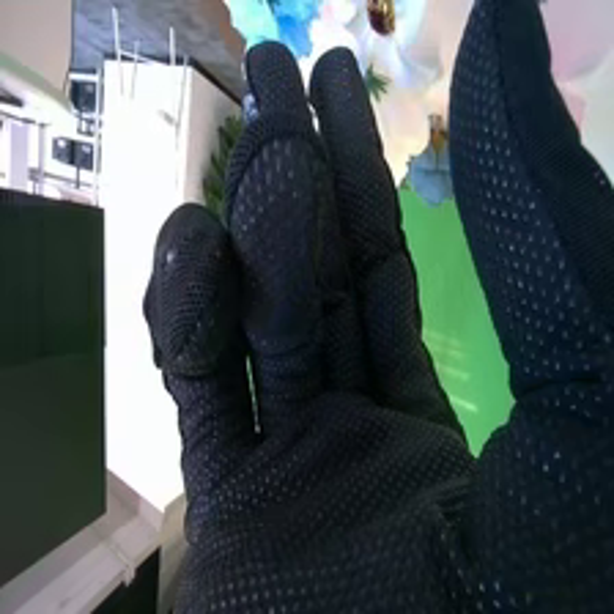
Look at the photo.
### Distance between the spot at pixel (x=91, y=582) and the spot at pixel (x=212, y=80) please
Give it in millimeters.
Approx. 2755 millimeters.

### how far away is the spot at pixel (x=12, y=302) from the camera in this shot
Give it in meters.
Approx. 0.490 meters.

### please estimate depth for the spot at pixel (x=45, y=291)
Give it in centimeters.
Approx. 52.8 centimeters.

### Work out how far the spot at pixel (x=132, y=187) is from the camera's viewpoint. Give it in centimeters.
Approx. 292.0 centimeters.

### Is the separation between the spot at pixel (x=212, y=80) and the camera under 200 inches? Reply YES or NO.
YES.

